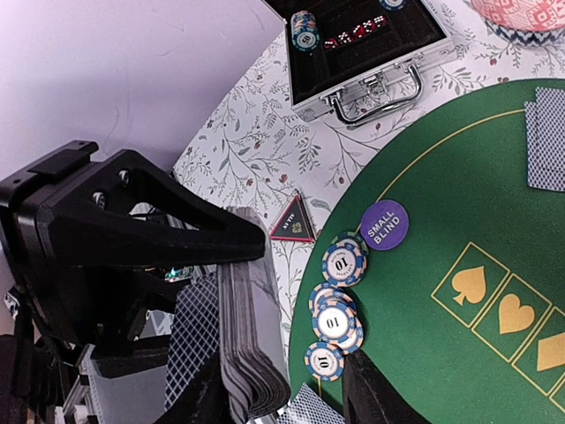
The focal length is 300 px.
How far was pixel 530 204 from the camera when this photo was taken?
0.613ft

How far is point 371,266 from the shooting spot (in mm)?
260

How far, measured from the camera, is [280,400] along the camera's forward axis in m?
0.085

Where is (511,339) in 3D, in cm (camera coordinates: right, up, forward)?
(17.1, -9.7, 16.7)

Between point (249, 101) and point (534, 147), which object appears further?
point (249, 101)

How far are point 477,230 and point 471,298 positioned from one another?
0.179 feet

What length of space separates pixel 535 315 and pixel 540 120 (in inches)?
6.46

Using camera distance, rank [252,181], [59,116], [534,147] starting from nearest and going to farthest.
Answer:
[534,147] → [252,181] → [59,116]

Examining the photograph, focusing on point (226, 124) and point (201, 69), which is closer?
point (226, 124)

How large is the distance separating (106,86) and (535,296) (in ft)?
2.140

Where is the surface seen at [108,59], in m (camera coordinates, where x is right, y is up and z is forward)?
(-0.308, 0.264, 0.421)

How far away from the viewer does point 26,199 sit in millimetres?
74

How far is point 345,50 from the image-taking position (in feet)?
1.164

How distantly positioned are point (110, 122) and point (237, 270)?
53.8 cm

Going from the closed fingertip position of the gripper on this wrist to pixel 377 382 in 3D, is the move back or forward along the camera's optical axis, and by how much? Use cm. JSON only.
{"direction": "back", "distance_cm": 2.5}

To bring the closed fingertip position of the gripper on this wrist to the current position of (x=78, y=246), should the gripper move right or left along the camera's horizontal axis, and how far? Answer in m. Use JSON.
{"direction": "left", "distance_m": 0.067}

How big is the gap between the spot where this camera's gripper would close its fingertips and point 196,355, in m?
0.036

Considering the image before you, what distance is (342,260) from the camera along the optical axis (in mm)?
261

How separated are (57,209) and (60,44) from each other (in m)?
0.500

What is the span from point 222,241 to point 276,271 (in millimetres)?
229

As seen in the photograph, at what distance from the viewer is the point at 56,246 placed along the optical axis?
77 mm

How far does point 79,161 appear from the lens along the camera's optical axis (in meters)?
0.104

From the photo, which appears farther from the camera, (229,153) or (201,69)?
(201,69)

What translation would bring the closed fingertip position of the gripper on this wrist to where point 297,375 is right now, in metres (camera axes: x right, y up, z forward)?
(0.011, -0.110, 0.172)

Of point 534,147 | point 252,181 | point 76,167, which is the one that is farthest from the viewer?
point 252,181

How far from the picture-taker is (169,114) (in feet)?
1.806

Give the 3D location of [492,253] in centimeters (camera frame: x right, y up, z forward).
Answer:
(16.5, -3.4, 19.8)
